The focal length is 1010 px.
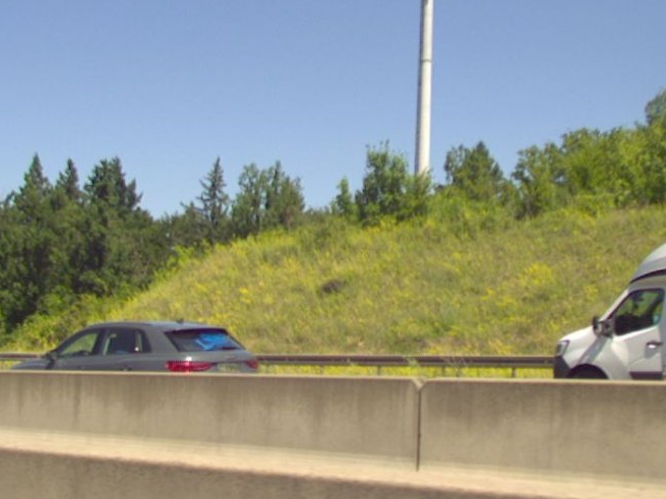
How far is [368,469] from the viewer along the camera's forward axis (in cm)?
792

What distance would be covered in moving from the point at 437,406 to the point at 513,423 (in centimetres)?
65

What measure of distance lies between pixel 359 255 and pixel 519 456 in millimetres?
32504

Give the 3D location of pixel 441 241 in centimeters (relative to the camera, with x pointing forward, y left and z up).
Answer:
(3784, -394, 24)

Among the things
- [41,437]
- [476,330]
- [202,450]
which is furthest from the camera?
[476,330]

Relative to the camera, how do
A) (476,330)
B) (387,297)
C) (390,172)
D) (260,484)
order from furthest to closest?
(390,172)
(387,297)
(476,330)
(260,484)

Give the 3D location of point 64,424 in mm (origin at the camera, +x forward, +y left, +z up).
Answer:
(10251, 2786, -1758)

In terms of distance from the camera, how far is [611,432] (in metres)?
6.92

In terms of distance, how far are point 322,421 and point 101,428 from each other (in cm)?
280

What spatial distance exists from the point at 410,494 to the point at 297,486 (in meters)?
1.05

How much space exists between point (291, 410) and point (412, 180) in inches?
1345

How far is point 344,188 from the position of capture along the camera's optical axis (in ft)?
161

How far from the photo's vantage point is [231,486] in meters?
8.59

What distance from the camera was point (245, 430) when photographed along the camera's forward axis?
28.7 feet

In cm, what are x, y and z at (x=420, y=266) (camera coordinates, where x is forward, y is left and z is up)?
(3694, -312, -64)

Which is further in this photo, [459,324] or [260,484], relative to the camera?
[459,324]

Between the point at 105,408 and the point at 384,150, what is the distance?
114 feet

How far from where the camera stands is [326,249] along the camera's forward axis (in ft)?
135

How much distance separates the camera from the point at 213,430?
9.02m

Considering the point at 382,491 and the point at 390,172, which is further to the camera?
the point at 390,172

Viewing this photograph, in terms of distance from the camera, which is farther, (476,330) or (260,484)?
(476,330)

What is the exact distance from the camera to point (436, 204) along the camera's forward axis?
1637 inches

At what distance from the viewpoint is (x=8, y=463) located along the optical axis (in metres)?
10.6
